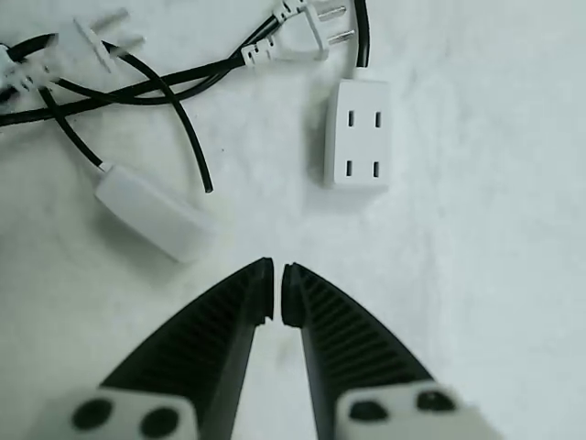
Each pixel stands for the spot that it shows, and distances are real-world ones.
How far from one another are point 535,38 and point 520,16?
13 mm

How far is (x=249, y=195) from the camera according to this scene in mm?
200

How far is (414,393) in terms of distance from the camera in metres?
0.078

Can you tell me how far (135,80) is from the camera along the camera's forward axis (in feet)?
0.652

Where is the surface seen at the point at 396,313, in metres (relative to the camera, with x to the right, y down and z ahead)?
(0.047, 0.046, 0.202)

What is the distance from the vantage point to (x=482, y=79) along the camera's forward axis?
0.203 m

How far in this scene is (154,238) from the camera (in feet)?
0.596

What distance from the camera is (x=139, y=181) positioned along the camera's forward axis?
179mm

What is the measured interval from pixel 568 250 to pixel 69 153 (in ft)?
0.809

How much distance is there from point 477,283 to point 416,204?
0.049m

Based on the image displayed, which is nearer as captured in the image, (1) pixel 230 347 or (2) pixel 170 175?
(1) pixel 230 347

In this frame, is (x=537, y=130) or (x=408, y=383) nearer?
(x=408, y=383)

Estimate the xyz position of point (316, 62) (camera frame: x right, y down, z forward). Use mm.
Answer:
(7, -76, 201)

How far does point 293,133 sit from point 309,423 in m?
0.141

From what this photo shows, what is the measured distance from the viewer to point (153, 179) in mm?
199

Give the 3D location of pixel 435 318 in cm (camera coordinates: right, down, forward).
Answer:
(6.5, 4.8, 20.2)

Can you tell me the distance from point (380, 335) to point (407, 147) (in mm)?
124

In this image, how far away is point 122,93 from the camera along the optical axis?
0.195 m

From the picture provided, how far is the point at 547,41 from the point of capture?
203 millimetres

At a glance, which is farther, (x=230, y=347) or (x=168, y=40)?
(x=168, y=40)

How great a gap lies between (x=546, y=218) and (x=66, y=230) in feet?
0.763
